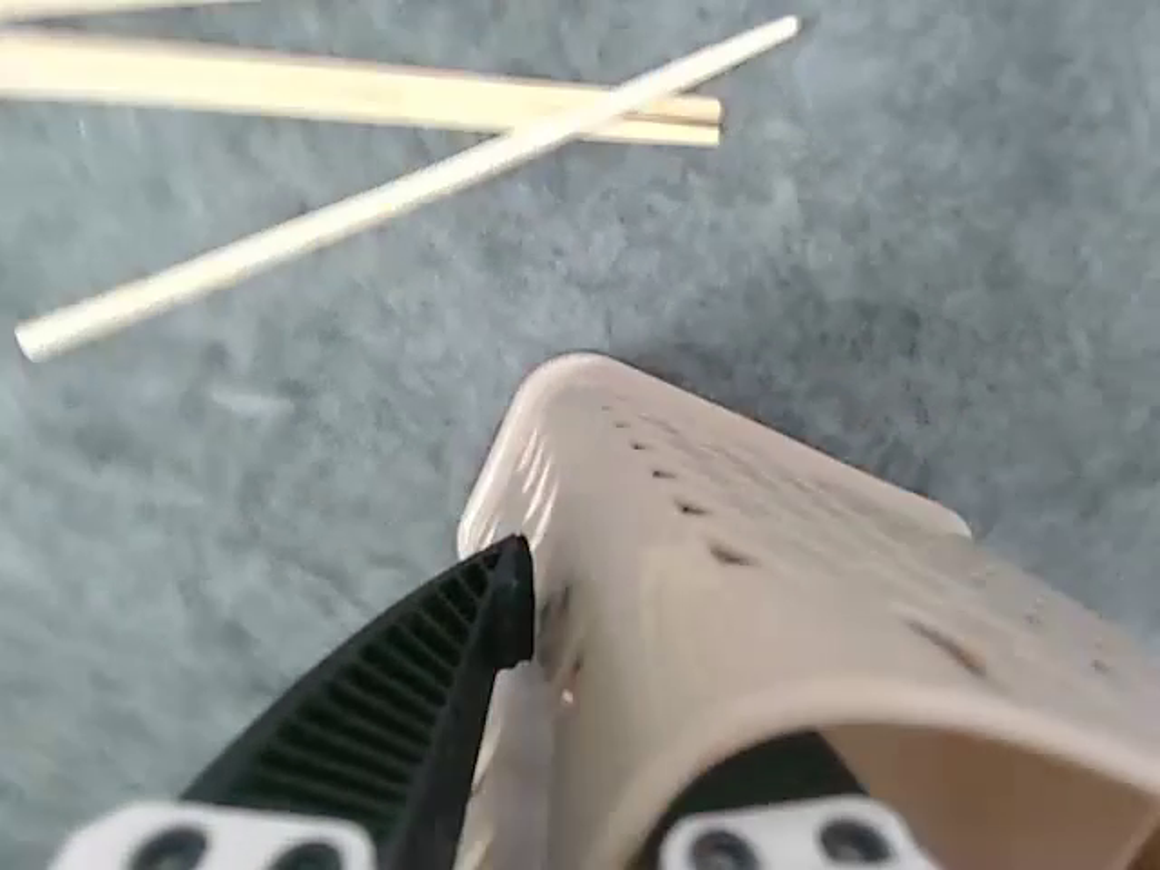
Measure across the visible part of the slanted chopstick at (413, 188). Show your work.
Physical size ≈ 20.1 cm
Edge pixels: (21, 347), (796, 34)
Size in the image = √((796 - 21)² + (347 - 34)²) = 836 px
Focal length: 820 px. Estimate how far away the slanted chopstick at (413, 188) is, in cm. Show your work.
Distance from the camera = focal length · physical size / size in the image = 820 · 20.1 / 836 = 19.7 cm
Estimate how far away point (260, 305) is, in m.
0.199
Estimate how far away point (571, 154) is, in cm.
20.0
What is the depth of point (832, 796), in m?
0.082
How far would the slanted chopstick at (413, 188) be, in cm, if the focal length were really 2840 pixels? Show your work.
Distance from the camera = focal length · physical size / size in the image = 2840 · 20.1 / 836 = 68.3 cm
